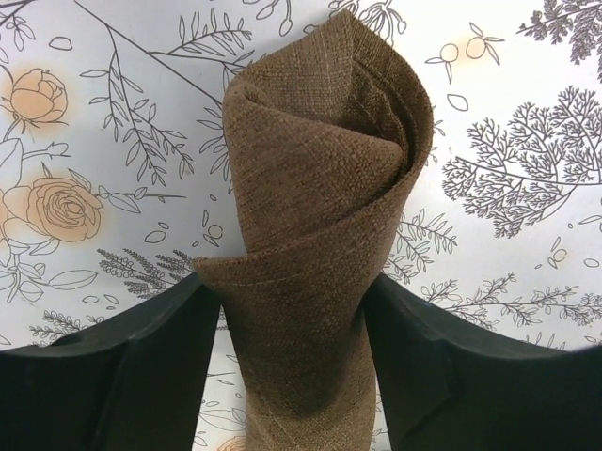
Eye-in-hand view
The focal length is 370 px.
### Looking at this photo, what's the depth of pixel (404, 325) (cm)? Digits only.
9

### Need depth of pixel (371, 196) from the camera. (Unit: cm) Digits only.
9

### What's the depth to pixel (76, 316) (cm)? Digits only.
16

